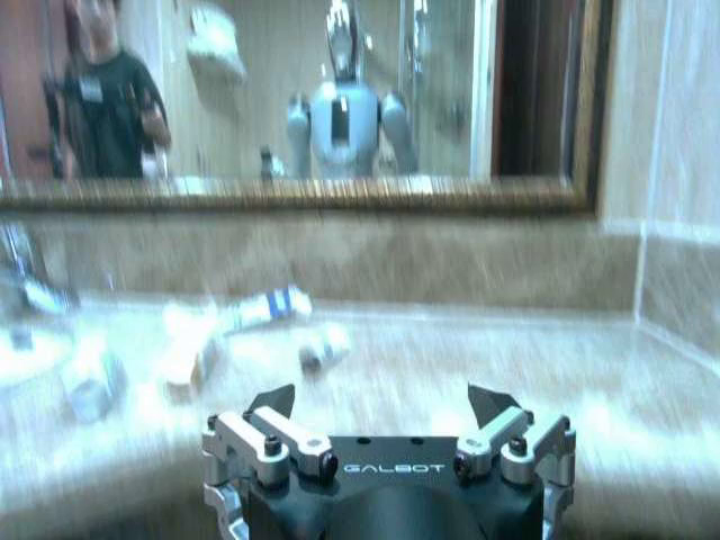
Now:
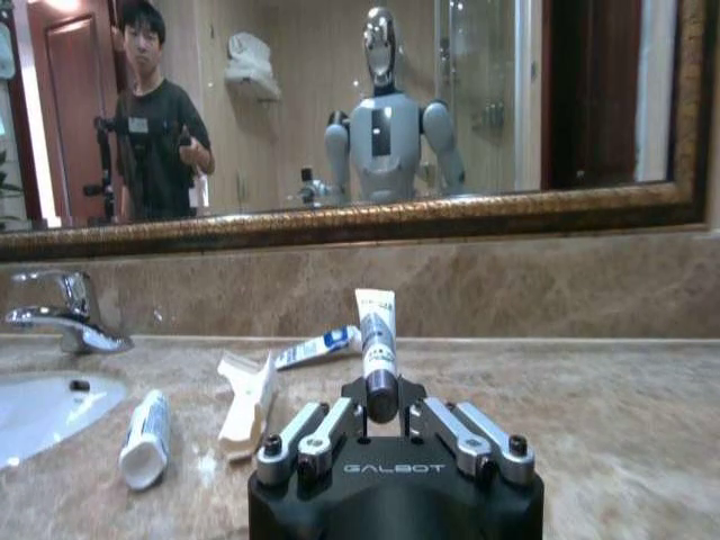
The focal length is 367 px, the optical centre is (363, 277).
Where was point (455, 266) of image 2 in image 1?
[391, 246]
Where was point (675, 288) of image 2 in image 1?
[572, 275]
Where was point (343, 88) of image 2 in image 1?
[310, 74]
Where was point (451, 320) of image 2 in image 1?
[386, 294]
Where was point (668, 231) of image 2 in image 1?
[568, 226]
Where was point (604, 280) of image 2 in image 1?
[516, 265]
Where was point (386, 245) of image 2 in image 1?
[330, 224]
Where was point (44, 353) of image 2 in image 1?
out of view
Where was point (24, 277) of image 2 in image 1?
out of view
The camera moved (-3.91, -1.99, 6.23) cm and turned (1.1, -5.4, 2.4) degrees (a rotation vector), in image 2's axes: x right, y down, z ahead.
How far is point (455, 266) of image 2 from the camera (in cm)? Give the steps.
In image 1: (391, 246)
Lens distortion: small, but non-square pixels can throw off triangulation
Depth: about 60.8 cm
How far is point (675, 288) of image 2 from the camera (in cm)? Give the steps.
In image 1: (572, 275)
Lens distortion: small
Corrected for the turn = (572, 275) rotated by (-1.1, 5.4, -2.4) degrees = (620, 272)
Disparity in x = 620 - 675 = -55 px
Pixels from centre = 620 - 363 = 257 px
Depth = (focal length * move right - pixels from centre * move ahead) / disparity = (367 * (-3.91) - 257 * 6.23) / (-55) = (-1434.97 - 1601.11) / (-55) = -3036.08 / (-55) = 55.2 cm
